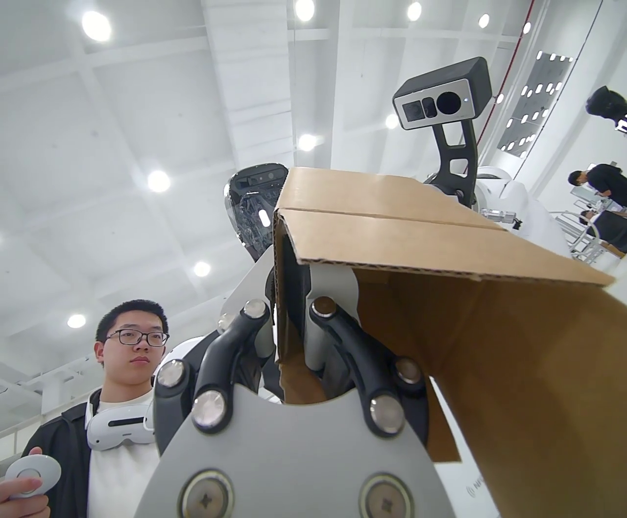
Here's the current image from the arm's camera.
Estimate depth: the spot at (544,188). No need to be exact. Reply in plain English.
The depth of the spot at (544,188) is 556 cm.

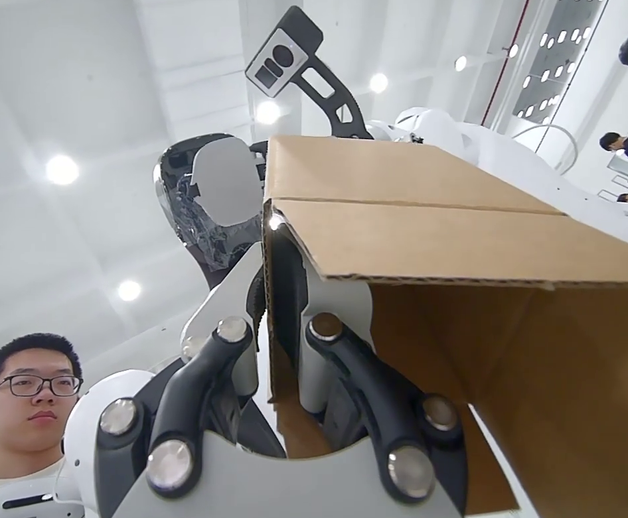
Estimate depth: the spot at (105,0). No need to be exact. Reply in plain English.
The depth of the spot at (105,0) is 320 cm.

